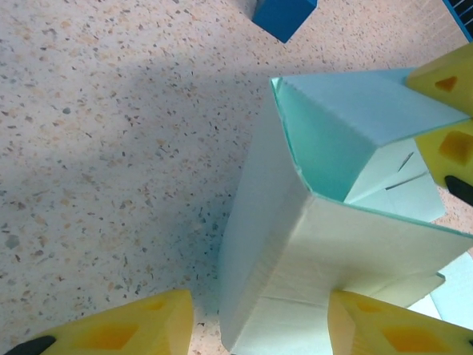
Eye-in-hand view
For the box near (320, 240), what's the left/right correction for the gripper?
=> My estimate is 1.4 cm right.
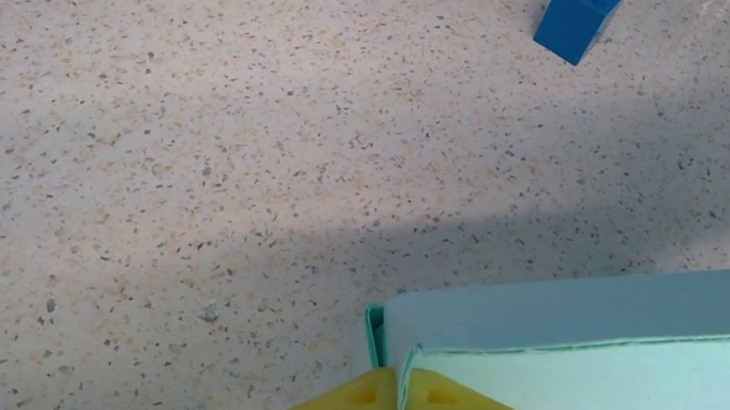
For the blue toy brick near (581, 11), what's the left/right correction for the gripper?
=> My estimate is 9.8 cm right.
